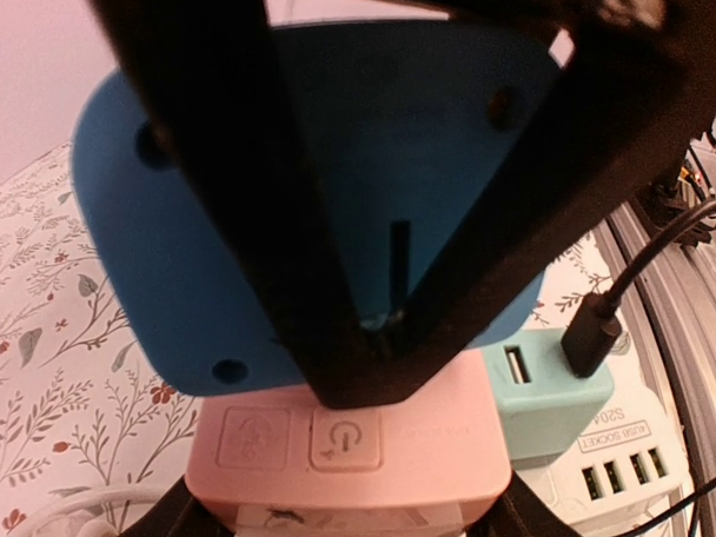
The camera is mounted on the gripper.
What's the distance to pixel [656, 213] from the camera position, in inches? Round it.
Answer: 11
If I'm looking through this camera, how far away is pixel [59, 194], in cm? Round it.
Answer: 36
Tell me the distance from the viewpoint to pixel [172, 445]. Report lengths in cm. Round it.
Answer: 15
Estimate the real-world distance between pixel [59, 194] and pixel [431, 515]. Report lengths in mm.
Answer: 469
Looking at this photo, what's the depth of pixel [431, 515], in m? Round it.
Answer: 0.06
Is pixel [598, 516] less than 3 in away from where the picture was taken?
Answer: no
